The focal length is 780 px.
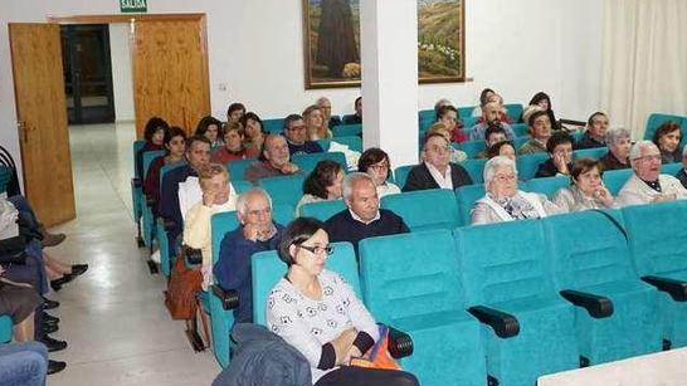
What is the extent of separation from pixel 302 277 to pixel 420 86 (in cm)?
779

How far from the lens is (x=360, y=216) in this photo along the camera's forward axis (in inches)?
167

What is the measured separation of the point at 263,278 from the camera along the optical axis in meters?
3.42

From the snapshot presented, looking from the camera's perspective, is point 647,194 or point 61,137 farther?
point 61,137

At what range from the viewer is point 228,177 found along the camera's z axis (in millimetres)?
4891

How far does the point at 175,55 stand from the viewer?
971 cm

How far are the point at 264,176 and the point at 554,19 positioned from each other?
7.01 m

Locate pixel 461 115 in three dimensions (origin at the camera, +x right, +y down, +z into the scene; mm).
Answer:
(1591, -1054, 10473)

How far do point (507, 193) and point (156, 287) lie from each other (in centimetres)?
320

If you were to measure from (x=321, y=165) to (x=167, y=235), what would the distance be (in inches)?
57.4

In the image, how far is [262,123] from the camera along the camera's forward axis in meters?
8.59

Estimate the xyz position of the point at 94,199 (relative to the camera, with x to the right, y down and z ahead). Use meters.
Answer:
(-3.27, 0.08, 10.32)

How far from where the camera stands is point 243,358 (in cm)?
297

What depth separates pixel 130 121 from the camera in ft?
65.3

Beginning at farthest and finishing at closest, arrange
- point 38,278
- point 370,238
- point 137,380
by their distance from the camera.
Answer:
point 38,278
point 137,380
point 370,238

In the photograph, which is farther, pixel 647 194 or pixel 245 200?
pixel 647 194

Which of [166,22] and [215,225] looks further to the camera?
[166,22]

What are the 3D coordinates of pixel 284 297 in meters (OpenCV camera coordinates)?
(-0.24, 0.43, 3.23)

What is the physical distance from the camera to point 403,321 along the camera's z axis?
359cm

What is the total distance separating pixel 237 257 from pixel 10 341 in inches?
70.4

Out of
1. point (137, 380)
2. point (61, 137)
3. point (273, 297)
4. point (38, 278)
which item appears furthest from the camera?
point (61, 137)

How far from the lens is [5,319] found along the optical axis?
443 cm

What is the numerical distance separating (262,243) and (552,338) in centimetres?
150
